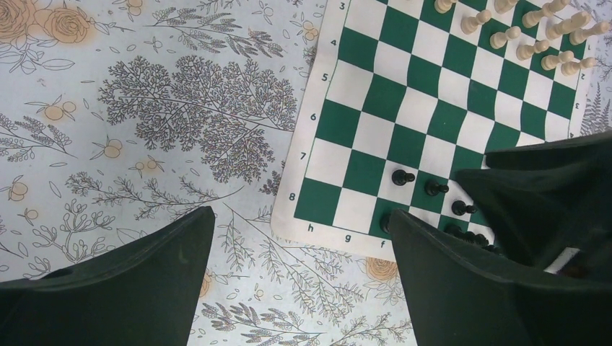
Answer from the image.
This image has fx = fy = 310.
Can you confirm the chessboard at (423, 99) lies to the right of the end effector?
Yes.
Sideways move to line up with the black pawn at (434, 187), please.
12.6 cm to the right.
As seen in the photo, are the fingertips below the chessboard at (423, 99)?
Yes.
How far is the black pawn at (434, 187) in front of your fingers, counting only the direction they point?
Approx. 10.4 cm.
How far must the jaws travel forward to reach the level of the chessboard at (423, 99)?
Approx. 17.6 cm.
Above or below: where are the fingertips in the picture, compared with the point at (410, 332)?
Above.
